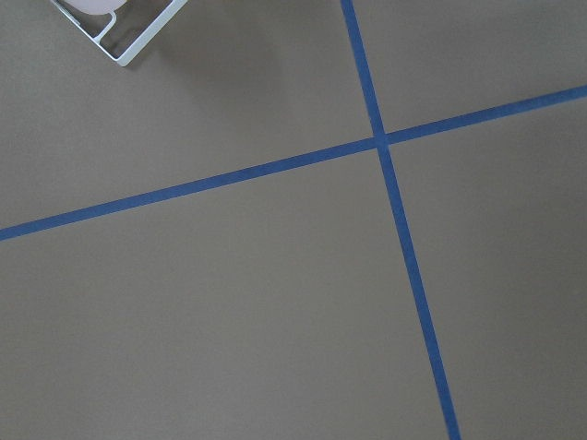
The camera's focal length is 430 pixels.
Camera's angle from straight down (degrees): 3
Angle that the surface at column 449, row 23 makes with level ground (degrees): 0
